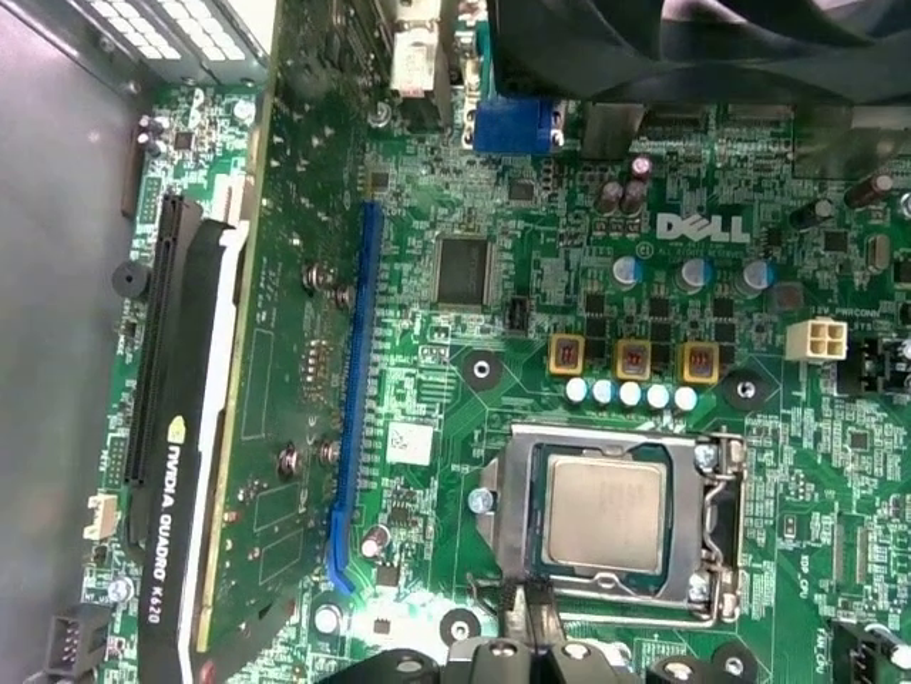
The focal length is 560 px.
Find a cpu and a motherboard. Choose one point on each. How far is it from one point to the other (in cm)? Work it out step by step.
Cpu: at (605, 515), depth: about 15.5 cm
Motherboard: at (471, 356), depth: about 16.7 cm
Difference across the image: about 5.7 cm
Depth difference = 16.7 - 15.5 = 1.2 cm
Straight-line distance = sqrt(difference across the image^2 + depth difference^2) = sqrt(5.7^2 + 1.2^2) = 5.8 cm
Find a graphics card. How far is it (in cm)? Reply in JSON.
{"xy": [178, 470], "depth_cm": 9.9}
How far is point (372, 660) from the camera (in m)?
0.100
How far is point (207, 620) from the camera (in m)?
0.097
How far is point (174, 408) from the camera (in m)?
0.100
